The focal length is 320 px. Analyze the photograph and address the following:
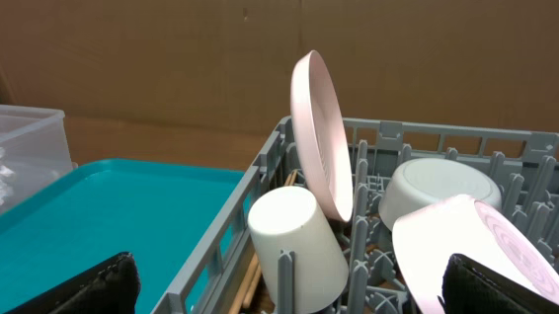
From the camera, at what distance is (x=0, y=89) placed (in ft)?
2.862

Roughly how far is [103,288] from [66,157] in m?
0.500

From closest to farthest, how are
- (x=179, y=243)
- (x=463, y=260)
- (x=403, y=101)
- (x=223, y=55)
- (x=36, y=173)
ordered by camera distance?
(x=463, y=260), (x=179, y=243), (x=36, y=173), (x=403, y=101), (x=223, y=55)

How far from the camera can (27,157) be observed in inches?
16.93

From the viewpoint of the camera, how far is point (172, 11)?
602mm

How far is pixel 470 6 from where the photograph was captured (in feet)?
1.540

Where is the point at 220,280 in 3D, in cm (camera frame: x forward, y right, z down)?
(24.7, -4.5, 9.5)

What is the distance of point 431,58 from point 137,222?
505mm

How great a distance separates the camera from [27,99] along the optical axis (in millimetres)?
851

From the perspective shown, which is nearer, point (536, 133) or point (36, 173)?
point (536, 133)

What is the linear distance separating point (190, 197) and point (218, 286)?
9.03 inches

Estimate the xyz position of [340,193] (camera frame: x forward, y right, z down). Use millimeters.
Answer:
(381, 73, 43)

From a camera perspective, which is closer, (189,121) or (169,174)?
(169,174)

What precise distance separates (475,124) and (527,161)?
0.154 m

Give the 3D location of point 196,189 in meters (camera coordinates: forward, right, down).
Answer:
(0.475, -0.122, 0.047)

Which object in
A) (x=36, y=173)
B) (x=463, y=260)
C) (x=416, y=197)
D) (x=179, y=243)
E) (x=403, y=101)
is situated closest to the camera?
(x=463, y=260)

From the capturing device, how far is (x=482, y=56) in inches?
19.48

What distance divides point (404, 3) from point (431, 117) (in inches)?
7.82

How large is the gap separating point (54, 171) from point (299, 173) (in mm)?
364

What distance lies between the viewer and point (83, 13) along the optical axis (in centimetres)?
66.8

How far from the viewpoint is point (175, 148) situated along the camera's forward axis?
0.609 m

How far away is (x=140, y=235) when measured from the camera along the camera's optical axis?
386mm
